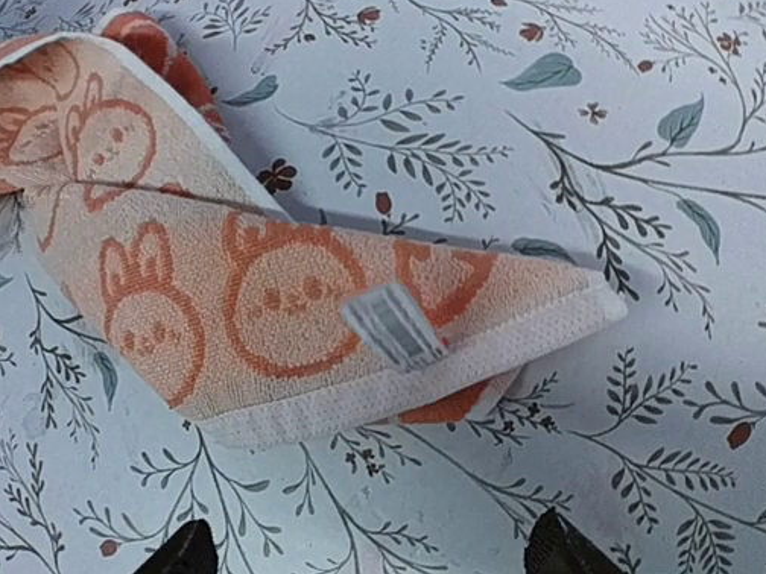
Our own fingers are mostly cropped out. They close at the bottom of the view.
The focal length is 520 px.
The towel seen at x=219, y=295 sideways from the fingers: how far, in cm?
left: 5.0 centimeters

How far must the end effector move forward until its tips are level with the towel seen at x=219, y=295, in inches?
~3.6 inches

